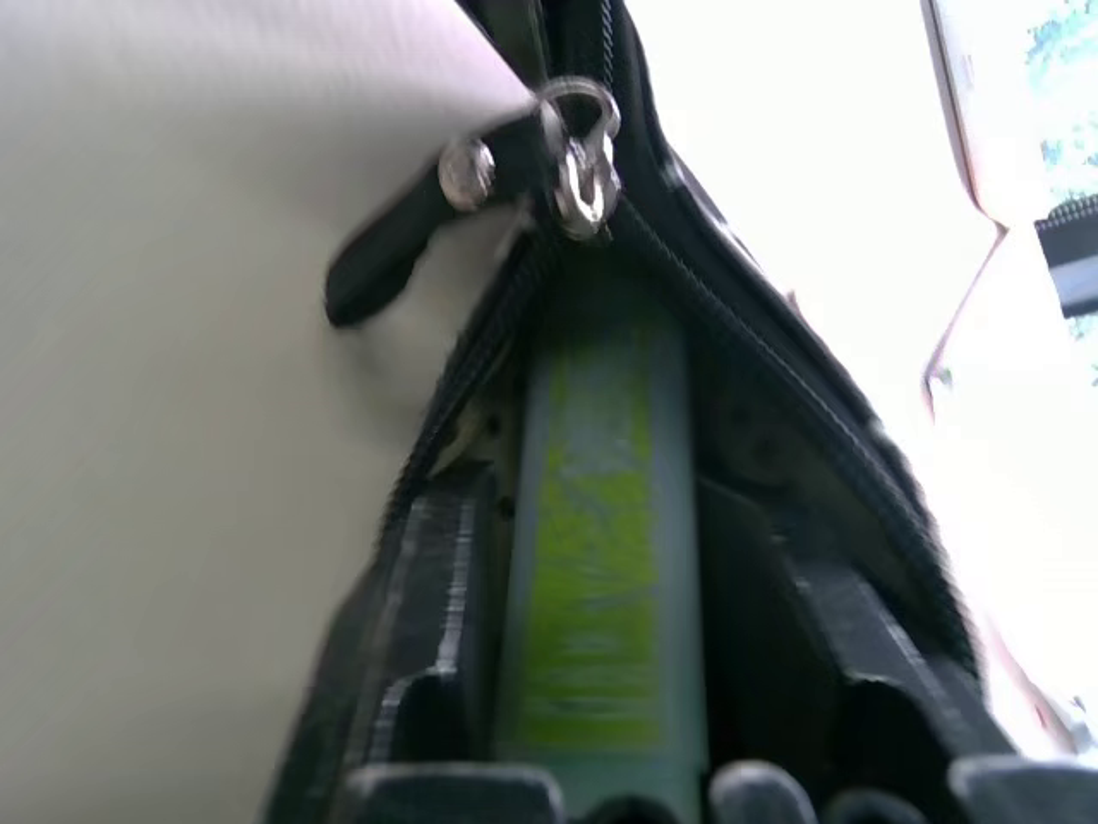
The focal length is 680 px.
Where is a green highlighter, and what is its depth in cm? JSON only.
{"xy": [601, 704], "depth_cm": 6.8}
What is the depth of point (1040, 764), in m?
0.052
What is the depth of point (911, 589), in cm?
6.9
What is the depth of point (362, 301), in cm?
11.5
